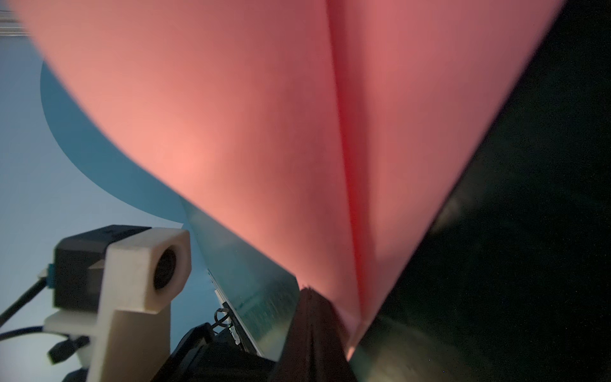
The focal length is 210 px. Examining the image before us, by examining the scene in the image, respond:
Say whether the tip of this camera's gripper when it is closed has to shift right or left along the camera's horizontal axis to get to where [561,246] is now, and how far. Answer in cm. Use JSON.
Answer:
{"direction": "right", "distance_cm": 4.2}

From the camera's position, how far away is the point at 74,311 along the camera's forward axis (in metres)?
0.086

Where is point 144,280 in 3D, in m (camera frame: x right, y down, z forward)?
(-0.066, 0.040, 0.087)

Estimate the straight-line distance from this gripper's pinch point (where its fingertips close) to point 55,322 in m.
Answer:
0.099

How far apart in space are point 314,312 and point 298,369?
2.0cm

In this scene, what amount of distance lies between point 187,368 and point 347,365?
91mm

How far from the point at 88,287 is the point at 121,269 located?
14 millimetres

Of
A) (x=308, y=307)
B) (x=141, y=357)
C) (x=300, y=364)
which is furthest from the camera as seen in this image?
(x=141, y=357)

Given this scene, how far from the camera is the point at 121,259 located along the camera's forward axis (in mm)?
87

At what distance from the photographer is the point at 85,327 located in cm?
8.5

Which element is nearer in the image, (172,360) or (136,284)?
(136,284)

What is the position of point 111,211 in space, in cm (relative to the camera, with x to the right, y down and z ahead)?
(-55.4, 9.0, 60.2)

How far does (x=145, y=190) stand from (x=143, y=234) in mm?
681

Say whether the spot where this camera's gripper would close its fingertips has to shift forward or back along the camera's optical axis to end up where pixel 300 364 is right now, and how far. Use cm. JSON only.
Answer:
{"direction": "back", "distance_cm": 3.6}

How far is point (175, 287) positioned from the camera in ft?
0.337

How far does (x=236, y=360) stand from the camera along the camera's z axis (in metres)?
0.106

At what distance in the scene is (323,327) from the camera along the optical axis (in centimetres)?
7.0

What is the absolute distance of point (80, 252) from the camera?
86mm

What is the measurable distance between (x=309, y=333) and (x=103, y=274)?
0.278 ft

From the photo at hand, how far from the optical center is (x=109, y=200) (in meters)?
0.600

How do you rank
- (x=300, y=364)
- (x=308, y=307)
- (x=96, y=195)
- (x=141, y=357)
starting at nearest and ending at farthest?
(x=300, y=364)
(x=308, y=307)
(x=141, y=357)
(x=96, y=195)

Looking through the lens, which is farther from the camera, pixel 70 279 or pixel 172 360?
pixel 172 360

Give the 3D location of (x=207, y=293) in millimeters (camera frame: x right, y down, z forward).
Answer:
(-344, 371, 728)

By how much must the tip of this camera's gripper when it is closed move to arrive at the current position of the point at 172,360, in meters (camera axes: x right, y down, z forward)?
(-0.073, 0.042, 0.022)

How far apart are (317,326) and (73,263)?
9.9 cm

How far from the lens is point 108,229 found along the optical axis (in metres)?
0.104

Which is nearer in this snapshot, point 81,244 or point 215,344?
point 81,244
